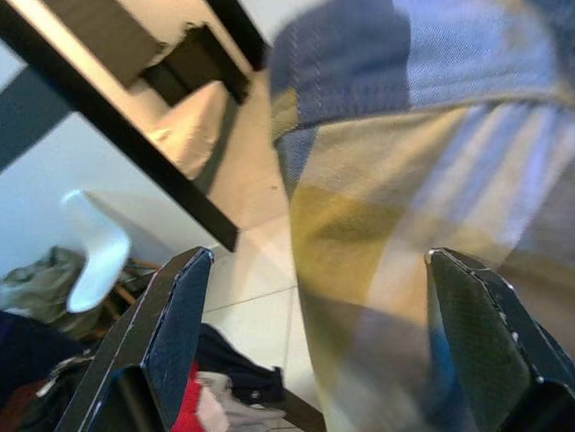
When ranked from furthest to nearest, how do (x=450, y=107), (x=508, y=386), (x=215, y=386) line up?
(x=215, y=386) > (x=450, y=107) > (x=508, y=386)

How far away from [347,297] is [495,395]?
0.050 m

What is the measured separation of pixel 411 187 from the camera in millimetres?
110

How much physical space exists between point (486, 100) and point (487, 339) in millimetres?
65

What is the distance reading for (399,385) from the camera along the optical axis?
115mm

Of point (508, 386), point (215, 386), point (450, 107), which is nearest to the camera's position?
point (508, 386)

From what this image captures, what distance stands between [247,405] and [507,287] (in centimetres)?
58.9

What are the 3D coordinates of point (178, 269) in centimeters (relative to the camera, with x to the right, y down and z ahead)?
(-2.7, 1.3, 9.2)

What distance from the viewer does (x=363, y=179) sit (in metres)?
0.111

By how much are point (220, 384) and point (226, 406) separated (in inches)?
1.30

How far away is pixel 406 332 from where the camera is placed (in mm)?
113

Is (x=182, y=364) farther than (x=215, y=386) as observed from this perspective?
No

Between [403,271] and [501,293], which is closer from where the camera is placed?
[501,293]

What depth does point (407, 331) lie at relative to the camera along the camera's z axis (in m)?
0.112

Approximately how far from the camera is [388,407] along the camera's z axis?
0.117m

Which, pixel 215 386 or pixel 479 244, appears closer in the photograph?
pixel 479 244

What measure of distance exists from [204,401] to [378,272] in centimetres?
52.0

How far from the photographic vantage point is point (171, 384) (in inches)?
2.99

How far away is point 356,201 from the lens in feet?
0.368

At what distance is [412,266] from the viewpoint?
112 millimetres

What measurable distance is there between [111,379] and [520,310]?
82mm

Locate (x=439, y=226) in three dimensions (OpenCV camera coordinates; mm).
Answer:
(46, 3, 111)

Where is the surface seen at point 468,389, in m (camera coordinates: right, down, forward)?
(0.044, 0.042, 0.088)
